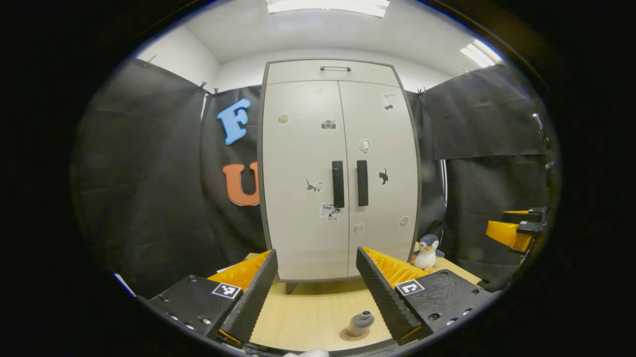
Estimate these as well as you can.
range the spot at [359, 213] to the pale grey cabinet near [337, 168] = 6.2 inches.
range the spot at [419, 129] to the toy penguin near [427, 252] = 38.1 inches.
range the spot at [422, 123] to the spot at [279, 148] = 45.4 inches.
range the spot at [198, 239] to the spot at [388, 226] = 41.2 inches.
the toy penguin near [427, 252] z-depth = 20.8 inches.
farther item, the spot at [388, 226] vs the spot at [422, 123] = The spot at [422, 123].
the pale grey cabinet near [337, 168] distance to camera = 16.5 inches.
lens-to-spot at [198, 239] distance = 28.6 inches.
